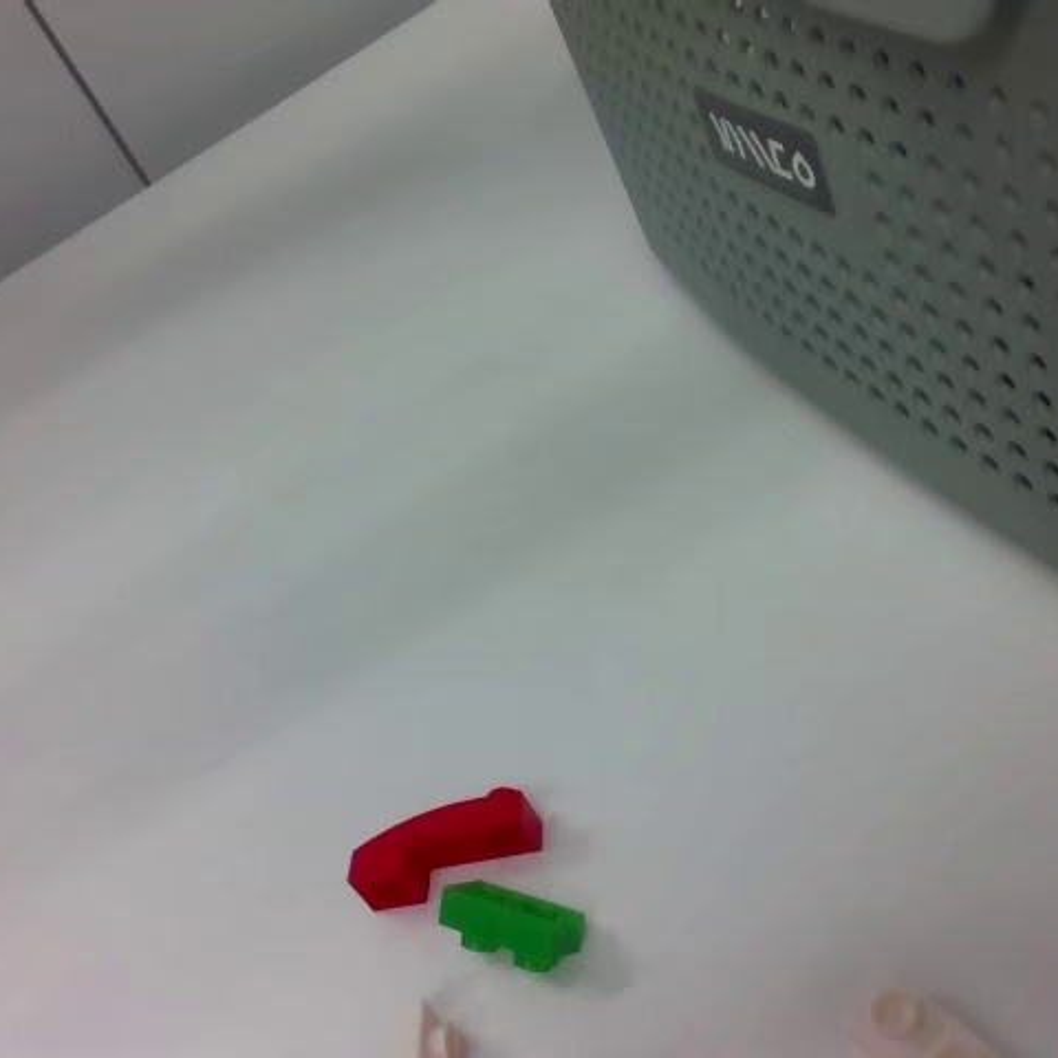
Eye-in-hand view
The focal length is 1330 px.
Estimate the physical length of the green block at pixel (494, 915) from the picture.
A) 6 cm
B) 3 cm
Answer: B) 3 cm
Check whether the width of the green block at pixel (494, 915) is under 3 cm.
A) No
B) Yes
Answer: B) Yes
